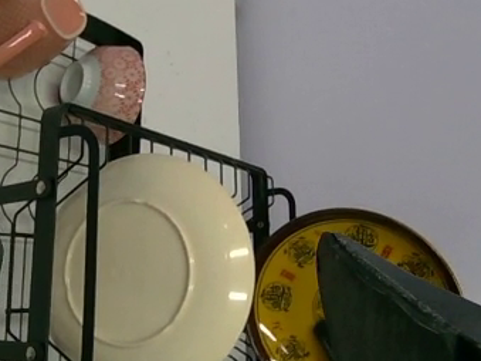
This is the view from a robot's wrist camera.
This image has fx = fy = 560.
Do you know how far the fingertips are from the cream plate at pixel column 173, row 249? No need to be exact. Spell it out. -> Eighteen centimetres.
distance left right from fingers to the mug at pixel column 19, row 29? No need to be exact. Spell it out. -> Left by fifteen centimetres.
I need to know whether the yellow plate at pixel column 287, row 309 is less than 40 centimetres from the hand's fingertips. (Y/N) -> Y.
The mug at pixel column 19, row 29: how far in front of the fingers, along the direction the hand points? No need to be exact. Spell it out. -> Thirty-four centimetres.
